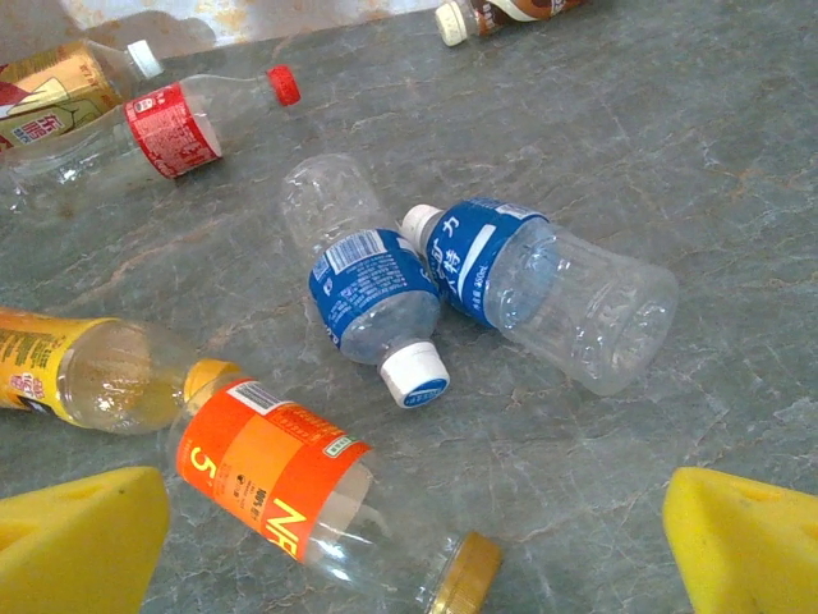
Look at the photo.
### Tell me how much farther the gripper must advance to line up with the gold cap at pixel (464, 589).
Approx. 5.9 cm.

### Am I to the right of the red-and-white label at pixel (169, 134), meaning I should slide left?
yes

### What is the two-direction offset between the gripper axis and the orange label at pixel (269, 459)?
Aligning the claw with the orange label at pixel (269, 459) in the tool frame takes 6.4 cm left and 8.4 cm down.

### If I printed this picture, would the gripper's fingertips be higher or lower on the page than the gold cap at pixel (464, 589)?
The gripper's fingertips are higher in the picture.

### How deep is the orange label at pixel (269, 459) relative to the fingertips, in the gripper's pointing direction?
The orange label at pixel (269, 459) is 9.7 cm ahead.

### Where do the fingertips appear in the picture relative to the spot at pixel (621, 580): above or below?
In the picture, the fingertips are above the spot at pixel (621, 580).

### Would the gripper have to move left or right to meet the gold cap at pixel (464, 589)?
right

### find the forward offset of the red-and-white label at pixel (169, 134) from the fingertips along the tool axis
About 31.9 cm along the axis.

